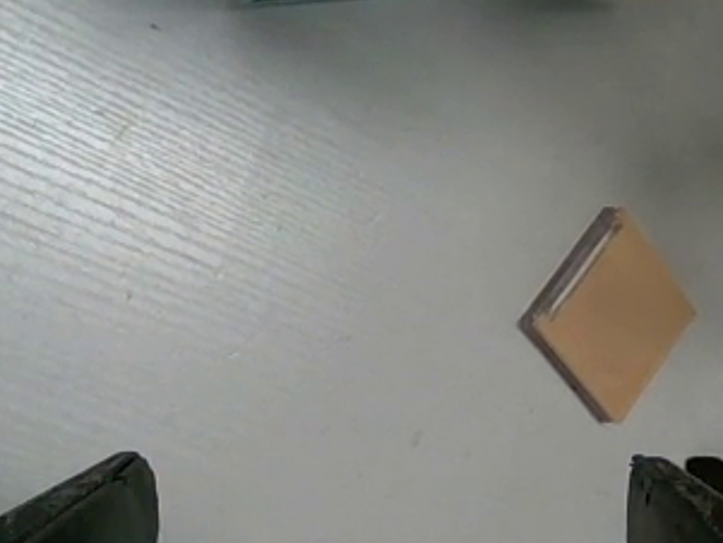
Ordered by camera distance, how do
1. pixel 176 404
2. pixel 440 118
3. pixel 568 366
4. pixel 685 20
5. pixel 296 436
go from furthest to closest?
1. pixel 685 20
2. pixel 568 366
3. pixel 440 118
4. pixel 296 436
5. pixel 176 404

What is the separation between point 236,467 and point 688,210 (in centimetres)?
24.2

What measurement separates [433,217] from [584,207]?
0.253ft

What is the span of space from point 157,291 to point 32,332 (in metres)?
0.041

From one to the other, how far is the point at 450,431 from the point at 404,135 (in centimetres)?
11.6

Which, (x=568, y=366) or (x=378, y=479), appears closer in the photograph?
(x=378, y=479)

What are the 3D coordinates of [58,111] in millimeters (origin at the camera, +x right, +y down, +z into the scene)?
(-92, -48, 299)

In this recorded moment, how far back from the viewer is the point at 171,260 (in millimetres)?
317

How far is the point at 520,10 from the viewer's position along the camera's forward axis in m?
0.384

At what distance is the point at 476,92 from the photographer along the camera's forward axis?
37.4 cm

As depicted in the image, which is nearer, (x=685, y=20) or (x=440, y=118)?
(x=440, y=118)

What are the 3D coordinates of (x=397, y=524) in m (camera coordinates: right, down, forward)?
(0.014, 0.099, 0.360)

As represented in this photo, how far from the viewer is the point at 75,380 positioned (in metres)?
0.302

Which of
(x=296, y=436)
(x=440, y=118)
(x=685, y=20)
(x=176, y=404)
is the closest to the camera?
(x=176, y=404)

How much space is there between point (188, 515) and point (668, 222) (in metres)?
0.250

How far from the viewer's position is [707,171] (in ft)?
1.438

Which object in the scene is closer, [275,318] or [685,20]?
[275,318]

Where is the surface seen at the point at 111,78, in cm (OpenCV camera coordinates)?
(-7.8, -6.0, 30.7)

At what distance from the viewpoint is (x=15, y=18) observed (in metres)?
0.293

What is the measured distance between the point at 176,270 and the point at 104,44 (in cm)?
7.3

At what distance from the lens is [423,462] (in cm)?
36.5

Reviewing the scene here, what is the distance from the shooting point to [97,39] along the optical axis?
30.5 centimetres

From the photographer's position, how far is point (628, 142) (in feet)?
1.357
